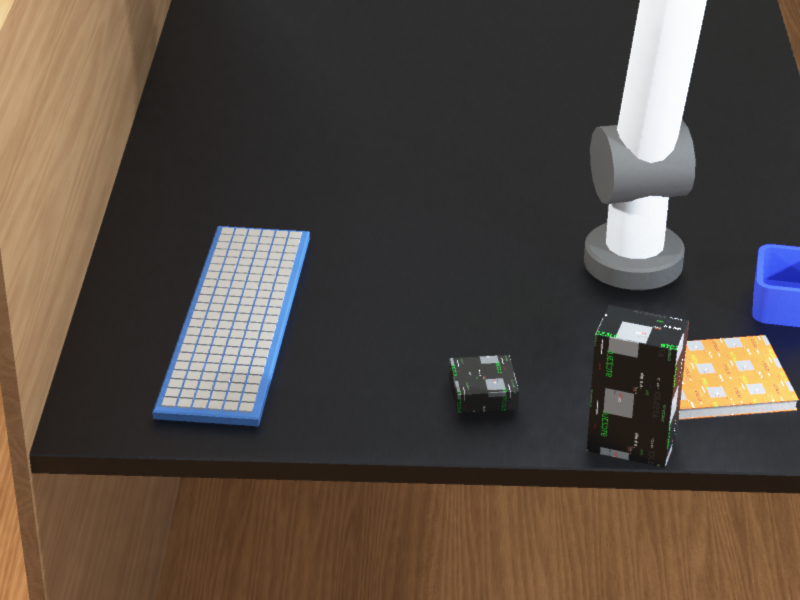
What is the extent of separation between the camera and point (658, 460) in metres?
2.284

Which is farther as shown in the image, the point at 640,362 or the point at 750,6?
the point at 750,6

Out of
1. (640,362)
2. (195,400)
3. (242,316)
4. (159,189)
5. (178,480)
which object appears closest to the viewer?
(640,362)

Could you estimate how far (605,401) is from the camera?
7.428 feet

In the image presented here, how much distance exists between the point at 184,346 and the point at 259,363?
0.341 feet

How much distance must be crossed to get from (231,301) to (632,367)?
58.9 centimetres

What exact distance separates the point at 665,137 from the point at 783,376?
1.120 ft

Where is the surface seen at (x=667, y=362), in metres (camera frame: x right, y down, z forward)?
(0.304, 0.071, 2.206)

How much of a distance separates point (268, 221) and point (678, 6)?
70.8cm

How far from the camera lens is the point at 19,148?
2.212 m

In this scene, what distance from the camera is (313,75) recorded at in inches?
122.96

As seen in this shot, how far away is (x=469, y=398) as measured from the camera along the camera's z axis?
2363mm

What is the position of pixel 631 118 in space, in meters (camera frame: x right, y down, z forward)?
(0.296, -0.232, 2.478)

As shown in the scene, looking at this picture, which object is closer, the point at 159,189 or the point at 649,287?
the point at 649,287

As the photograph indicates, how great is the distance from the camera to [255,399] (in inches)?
93.31

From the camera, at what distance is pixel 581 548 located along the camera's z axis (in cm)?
345.8

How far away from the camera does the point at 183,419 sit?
92.65 inches
